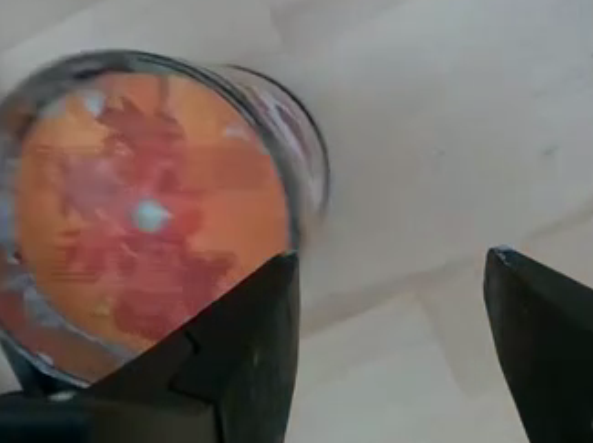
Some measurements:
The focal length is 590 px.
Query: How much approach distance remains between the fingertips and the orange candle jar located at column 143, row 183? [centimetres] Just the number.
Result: 2.2
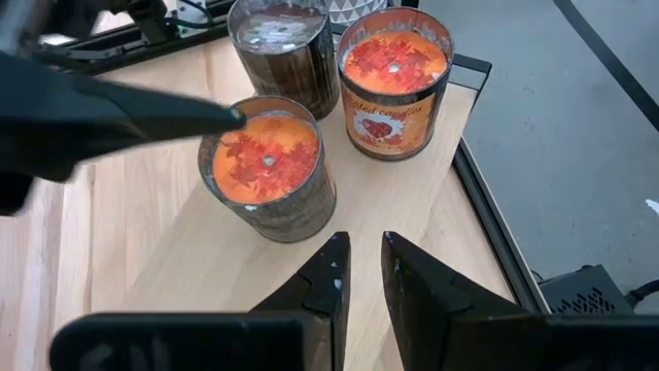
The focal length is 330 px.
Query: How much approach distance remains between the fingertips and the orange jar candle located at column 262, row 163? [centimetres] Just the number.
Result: 9.5
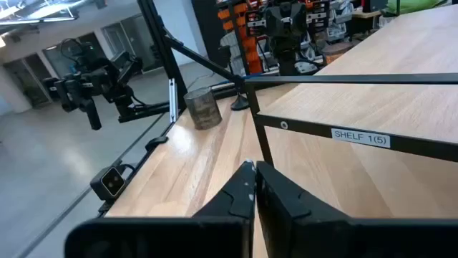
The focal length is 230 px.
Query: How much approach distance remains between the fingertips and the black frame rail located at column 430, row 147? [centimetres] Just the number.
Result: 1.7
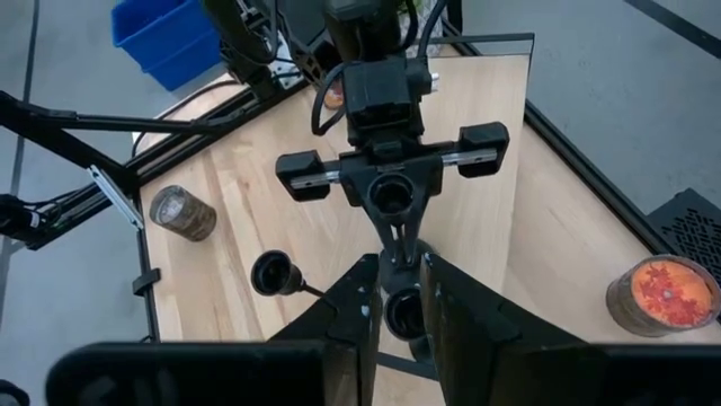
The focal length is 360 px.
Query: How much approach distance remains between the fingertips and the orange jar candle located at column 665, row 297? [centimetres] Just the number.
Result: 23.0
